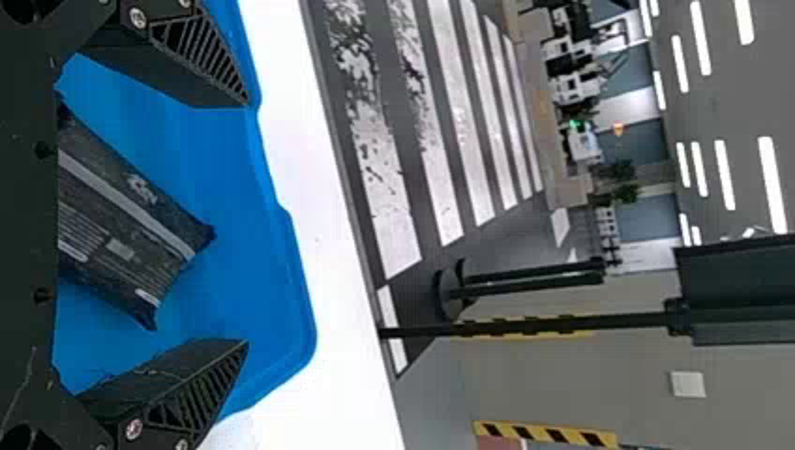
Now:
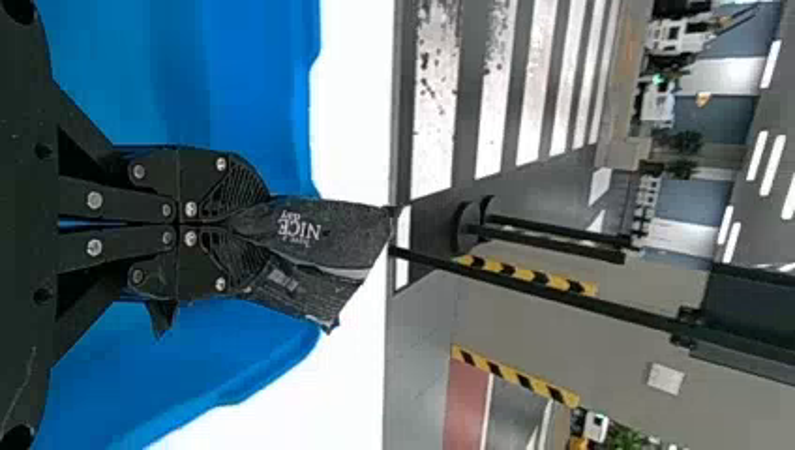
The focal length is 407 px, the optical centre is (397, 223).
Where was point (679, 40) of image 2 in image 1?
[578, 88]
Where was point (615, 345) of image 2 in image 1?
[628, 365]
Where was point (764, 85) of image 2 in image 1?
[662, 107]
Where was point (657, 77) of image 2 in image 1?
[573, 122]
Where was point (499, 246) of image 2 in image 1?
[485, 303]
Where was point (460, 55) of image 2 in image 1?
[395, 140]
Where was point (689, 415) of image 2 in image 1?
[726, 415]
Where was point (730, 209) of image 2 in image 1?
[683, 216]
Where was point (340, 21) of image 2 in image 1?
[274, 93]
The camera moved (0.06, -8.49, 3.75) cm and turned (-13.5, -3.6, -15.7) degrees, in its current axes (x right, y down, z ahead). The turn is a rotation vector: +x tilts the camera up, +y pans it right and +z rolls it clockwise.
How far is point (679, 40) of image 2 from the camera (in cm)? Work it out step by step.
Match in image 1: (578, 88)
Lens distortion: small
With the camera's turn undone = (578, 88) rotated by (13.5, 3.6, 15.7) degrees = (678, 33)
Disparity in y = 33 − 40 = -7 px, too small to triangulate
Estimated depth ≈ 739.5 cm
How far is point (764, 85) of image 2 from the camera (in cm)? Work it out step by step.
Match in image 1: (662, 107)
Lens distortion: small
With the camera's turn undone = (662, 107) rotated by (13.5, 3.6, 15.7) degrees = (763, 81)
Disparity in y = 81 − 85 = -4 px, too small to triangulate
Estimated depth ≈ 895.9 cm
